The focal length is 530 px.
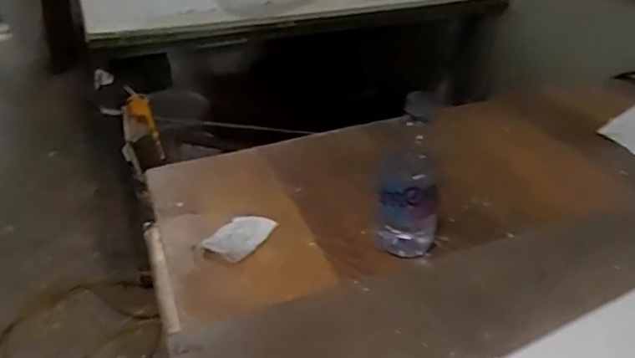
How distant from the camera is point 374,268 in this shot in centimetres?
60.1

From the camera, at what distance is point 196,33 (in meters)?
1.221

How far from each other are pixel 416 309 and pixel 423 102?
21.2 cm

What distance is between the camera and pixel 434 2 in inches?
59.25

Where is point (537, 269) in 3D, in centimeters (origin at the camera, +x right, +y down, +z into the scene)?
(24.2, 10.0, 58.7)

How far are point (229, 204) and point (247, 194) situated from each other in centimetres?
3.4

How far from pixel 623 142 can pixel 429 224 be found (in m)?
0.423

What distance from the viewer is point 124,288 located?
1648 mm

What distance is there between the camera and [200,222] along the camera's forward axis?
65.0 centimetres

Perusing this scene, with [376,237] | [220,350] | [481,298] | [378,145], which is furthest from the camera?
[378,145]

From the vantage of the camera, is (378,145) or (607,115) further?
(607,115)

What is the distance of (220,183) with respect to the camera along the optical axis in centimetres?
75.3

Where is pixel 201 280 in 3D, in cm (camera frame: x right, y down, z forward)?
(-12.3, 10.8, 56.7)

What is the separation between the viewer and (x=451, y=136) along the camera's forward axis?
803 millimetres

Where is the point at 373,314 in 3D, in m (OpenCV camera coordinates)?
(0.058, 0.139, 0.546)

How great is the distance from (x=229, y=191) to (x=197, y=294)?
8.52 inches

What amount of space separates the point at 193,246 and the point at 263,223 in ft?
0.285

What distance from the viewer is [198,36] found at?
1232 mm

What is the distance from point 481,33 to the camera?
159.3 cm

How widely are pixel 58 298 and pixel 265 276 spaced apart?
4.147 ft

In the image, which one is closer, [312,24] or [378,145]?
[378,145]

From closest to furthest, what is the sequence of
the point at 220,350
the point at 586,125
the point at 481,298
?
the point at 220,350 < the point at 481,298 < the point at 586,125
